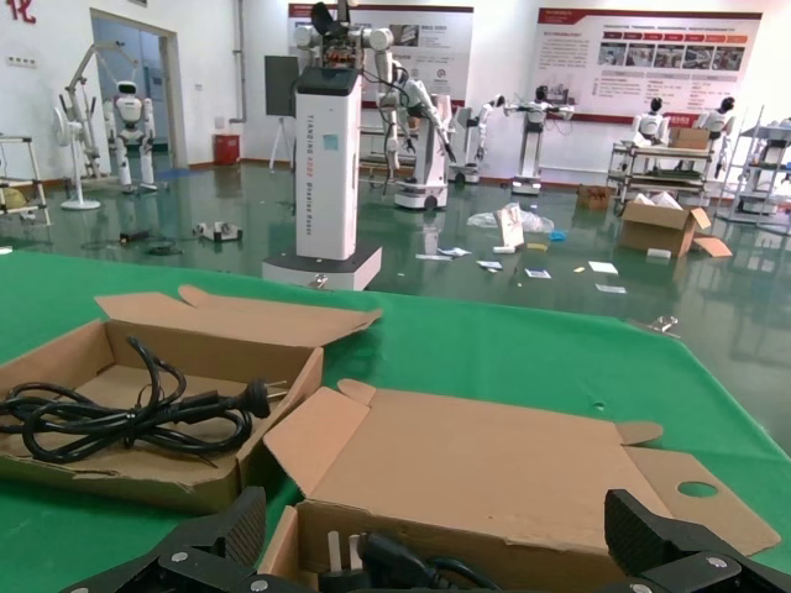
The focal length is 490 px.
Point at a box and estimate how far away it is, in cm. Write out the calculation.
Position in the image: (496, 487)
Endpoints: (294, 479), (736, 497)
Size in the image = sqrt((736 - 294)**2 + (497 - 479)**2) = 442 px
Real size ~ 30.0 cm
Depth = focal length * real size / size in the image = 490 * 30.0 / 442 = 33.3 cm
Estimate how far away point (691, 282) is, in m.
3.657
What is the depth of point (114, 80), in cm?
527.6
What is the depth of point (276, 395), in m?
0.491
